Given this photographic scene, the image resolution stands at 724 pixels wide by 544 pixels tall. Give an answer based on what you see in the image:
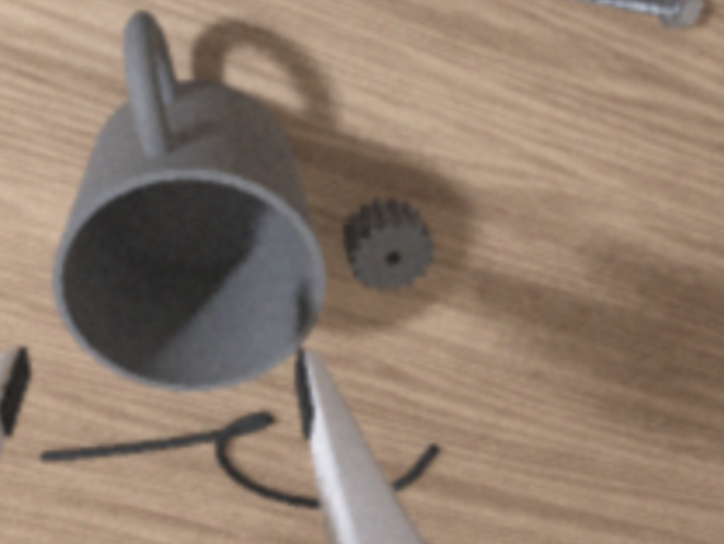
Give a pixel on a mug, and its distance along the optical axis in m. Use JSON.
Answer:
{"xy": [188, 247], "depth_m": 0.286}

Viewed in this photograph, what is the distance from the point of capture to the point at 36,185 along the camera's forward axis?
0.256m

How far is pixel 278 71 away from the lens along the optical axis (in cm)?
25.5

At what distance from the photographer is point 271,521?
1.363 feet

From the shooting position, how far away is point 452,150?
0.292m

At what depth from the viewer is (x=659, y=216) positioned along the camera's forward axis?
33.4 centimetres

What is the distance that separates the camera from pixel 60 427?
338mm

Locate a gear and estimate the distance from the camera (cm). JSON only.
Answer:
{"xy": [389, 244], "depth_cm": 28.6}

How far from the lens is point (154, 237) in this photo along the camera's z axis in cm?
27.9

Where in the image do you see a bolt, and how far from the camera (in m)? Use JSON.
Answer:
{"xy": [639, 1], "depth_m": 0.264}

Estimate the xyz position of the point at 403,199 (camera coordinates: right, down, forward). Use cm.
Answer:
(1.2, -3.2, 30.0)

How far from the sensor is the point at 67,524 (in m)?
0.385
